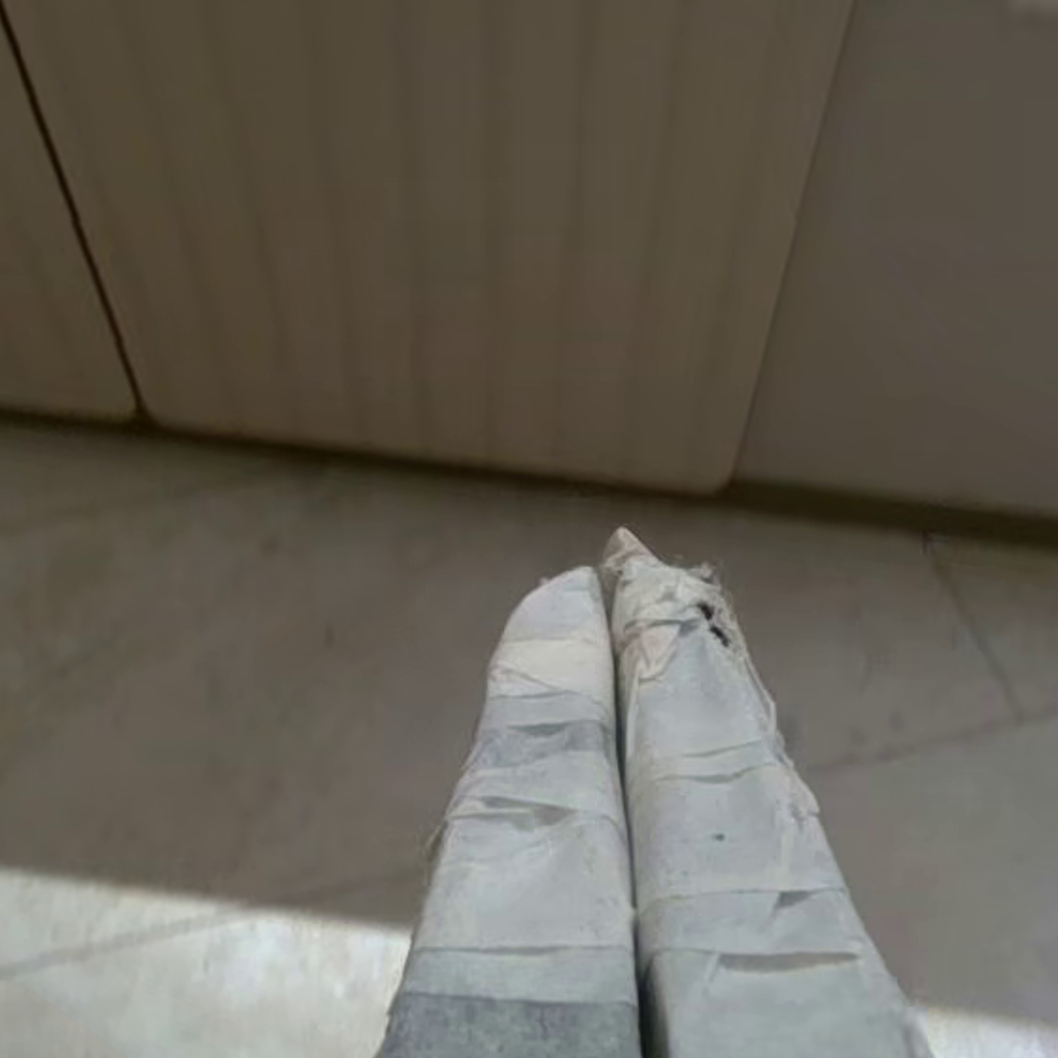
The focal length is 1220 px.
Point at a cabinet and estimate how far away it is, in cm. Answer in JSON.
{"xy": [429, 208], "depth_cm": 68.8}
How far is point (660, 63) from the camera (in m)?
0.587
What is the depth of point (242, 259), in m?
0.744
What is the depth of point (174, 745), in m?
0.811
